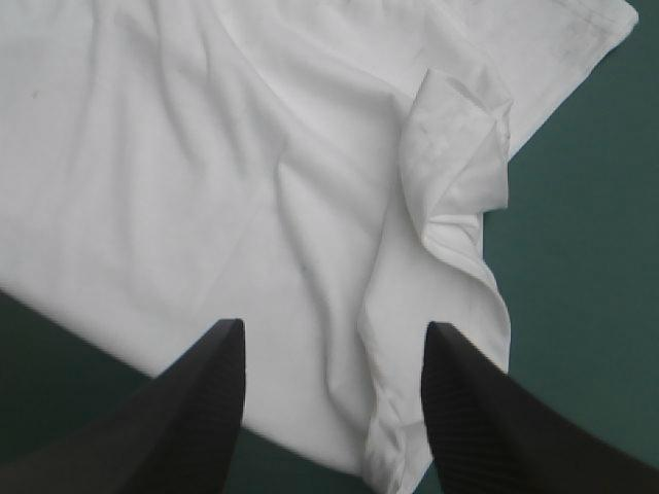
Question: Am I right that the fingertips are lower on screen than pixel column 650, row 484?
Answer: No.

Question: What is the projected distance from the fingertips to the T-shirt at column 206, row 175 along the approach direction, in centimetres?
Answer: Around 18.7cm to go.

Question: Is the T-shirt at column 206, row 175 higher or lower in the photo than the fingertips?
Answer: In the photo, the T-shirt at column 206, row 175 appears higher than the fingertips.

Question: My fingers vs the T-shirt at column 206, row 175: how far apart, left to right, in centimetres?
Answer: 7.4cm to the left or so.

